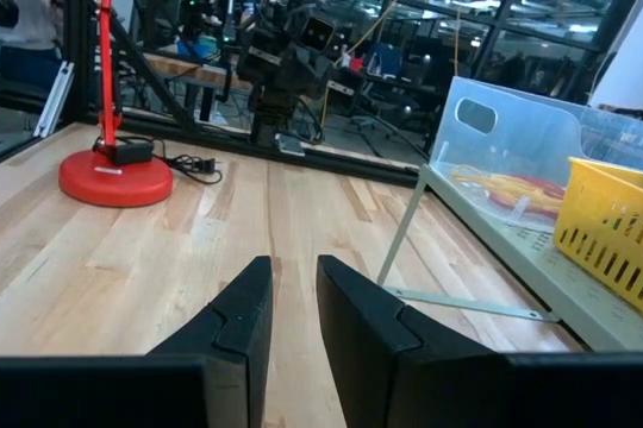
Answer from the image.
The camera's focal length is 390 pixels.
Work out how far the gripper fingertips are from the yellow slotted basket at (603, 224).

9.0 inches

